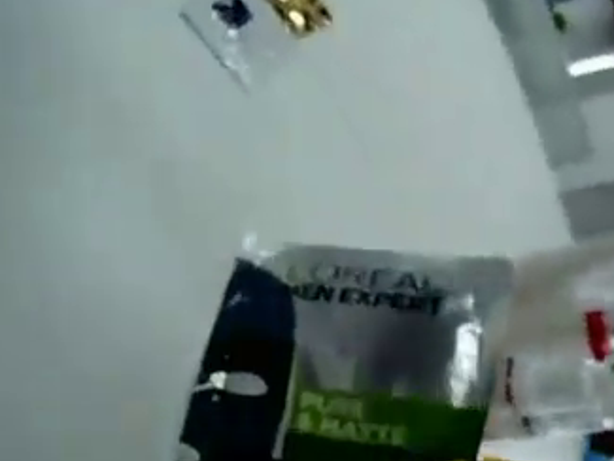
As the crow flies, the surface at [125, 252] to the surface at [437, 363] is 12 cm.
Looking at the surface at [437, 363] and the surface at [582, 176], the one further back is the surface at [582, 176].
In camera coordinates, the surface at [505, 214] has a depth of 50 cm.
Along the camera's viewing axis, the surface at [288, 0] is 24 cm out.
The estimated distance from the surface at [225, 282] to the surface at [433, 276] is 9 cm.
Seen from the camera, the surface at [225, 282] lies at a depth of 17 cm.
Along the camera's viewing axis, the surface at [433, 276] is 14 cm out.
